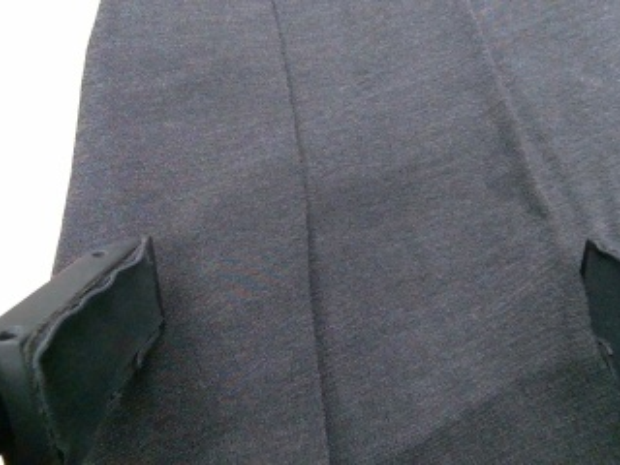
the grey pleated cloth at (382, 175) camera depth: 5 in
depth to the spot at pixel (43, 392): 2 in
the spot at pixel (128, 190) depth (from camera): 5 in
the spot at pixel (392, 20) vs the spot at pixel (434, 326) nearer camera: the spot at pixel (434, 326)
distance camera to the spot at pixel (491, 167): 5 in
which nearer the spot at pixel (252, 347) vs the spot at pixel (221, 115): the spot at pixel (252, 347)
